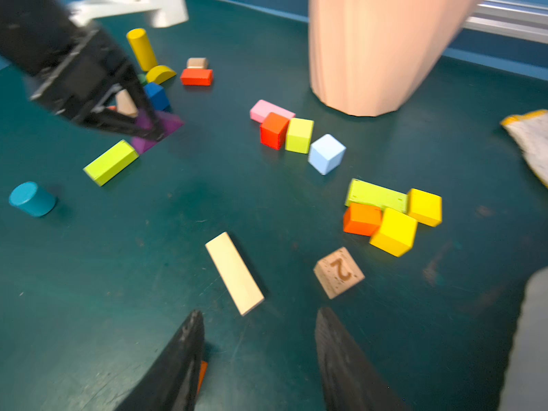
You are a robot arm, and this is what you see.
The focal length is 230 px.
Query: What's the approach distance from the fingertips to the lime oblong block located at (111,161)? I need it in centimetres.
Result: 23.5 cm in the pointing direction.
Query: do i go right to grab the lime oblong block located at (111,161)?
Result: No.
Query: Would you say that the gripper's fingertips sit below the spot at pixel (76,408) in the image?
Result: No.
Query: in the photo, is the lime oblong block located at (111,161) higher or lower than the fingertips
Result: In the photo, the lime oblong block located at (111,161) appears higher than the fingertips.
